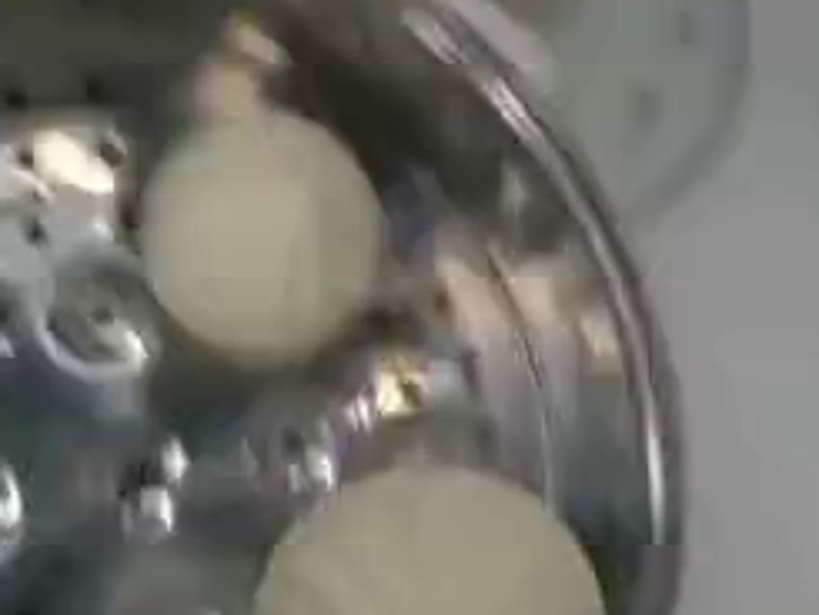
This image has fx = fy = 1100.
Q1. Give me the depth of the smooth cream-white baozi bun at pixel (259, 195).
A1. Roughly 0.306 m.

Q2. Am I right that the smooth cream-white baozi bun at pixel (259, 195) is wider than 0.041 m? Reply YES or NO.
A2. YES

